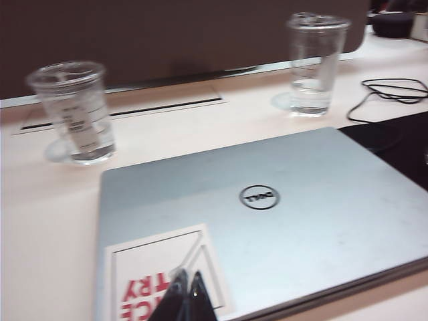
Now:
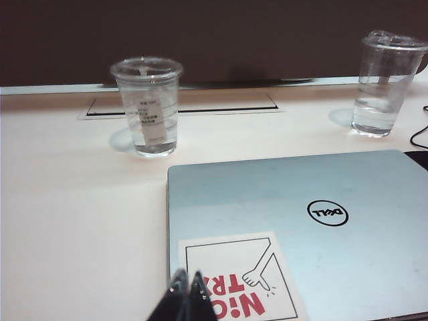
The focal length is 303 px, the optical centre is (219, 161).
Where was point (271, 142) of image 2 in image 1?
[212, 133]
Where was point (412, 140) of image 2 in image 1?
[349, 116]
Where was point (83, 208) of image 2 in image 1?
[12, 227]
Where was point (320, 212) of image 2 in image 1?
[252, 197]
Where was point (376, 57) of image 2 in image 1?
[302, 39]
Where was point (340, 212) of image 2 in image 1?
[272, 195]
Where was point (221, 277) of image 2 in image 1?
[148, 277]
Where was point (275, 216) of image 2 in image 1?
[208, 207]
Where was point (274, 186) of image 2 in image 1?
[209, 178]
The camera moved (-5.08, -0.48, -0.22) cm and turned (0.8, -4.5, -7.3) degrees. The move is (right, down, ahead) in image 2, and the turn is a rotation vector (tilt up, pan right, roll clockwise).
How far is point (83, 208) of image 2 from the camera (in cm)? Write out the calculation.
Match in image 1: (12, 227)
Lens distortion: small
With the camera's turn undone = (12, 227) rotated by (-0.8, 4.5, 7.3) degrees = (38, 204)
Parallax in x = 38 − 83 = -45 px
Pixels from centre = 38 − 219 = -181 px
Depth = (focal length × move right − pixels from centre × move ahead) / parallax = (303 × (-5.08) − (-181) × (-0.22)) / (-45) = (-1539.24 − 39.82) / (-45) = -1579.06 / (-45) = 35.1 cm
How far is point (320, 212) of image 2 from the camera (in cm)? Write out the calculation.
Match in image 1: (252, 197)
Lens distortion: small
With the camera's turn undone = (252, 197) rotated by (-0.8, 4.5, 7.3) degrees = (271, 207)
Parallax in x = 271 − 320 = -49 px
Pixels from centre = 271 − 219 = 52 px
Depth = (focal length × move right − pixels from centre × move ahead) / parallax = (303 × (-5.08) − 52 × (-0.22)) / (-49) = (-1539.24 − (-11.44)) / (-49) = -1527.8 / (-49) = 31.2 cm
